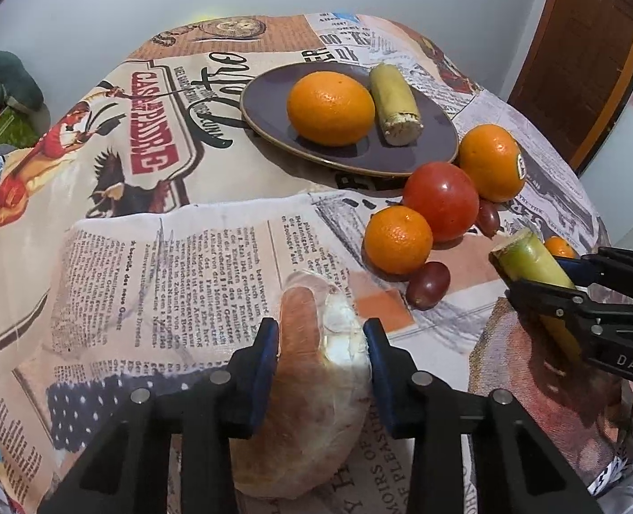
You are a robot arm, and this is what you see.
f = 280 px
the spot at pixel (x=364, y=106) depth (inches): 6.5
estimated depth of the spot at pixel (x=316, y=397) (inches): 3.5
farthest of the spot at pixel (x=549, y=318) and the spot at pixel (x=344, y=416): spot at pixel (x=549, y=318)
depth at the spot at pixel (x=114, y=356) (inches): 3.9
point-to-point distance the spot at pixel (x=364, y=106)–the spot at pixel (x=281, y=291) (inches): 5.2
range to the spot at pixel (x=281, y=291) (inches): 5.2
camera depth of the spot at pixel (x=379, y=444) (inches): 3.7
